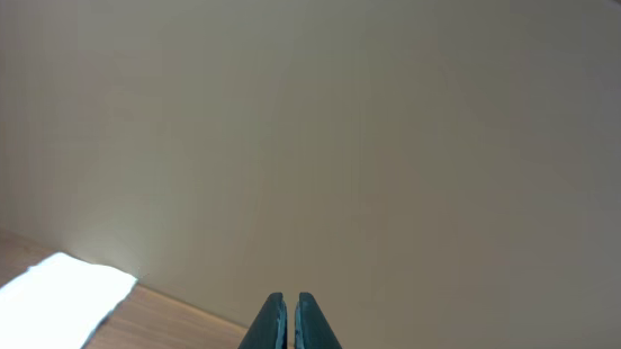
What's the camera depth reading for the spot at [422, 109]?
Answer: 21.3 inches
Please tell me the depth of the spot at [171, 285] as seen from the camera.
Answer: 27.7 inches
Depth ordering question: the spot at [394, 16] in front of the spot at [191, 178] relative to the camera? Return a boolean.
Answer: true
